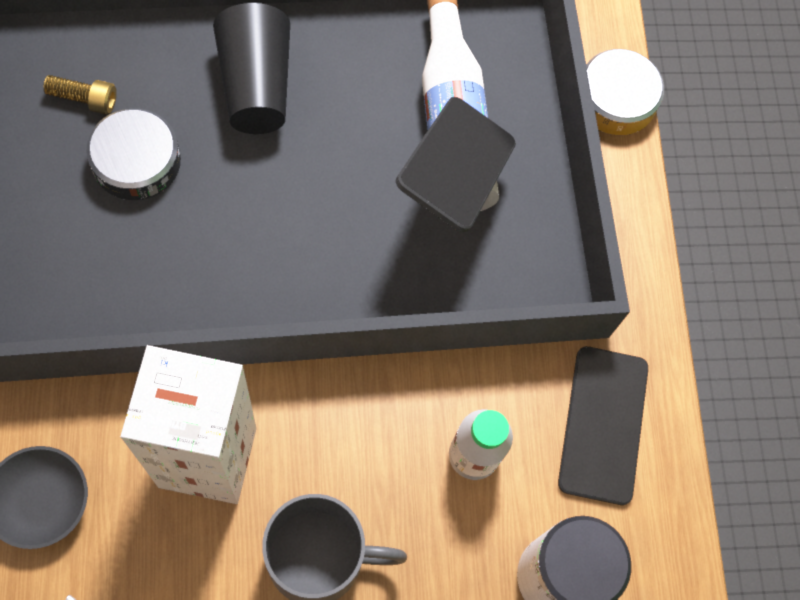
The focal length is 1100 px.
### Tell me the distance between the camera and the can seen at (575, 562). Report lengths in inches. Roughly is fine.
About 34 inches.

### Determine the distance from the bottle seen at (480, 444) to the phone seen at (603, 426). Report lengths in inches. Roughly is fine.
About 6 inches.

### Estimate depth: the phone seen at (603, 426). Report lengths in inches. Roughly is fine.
About 40 inches.

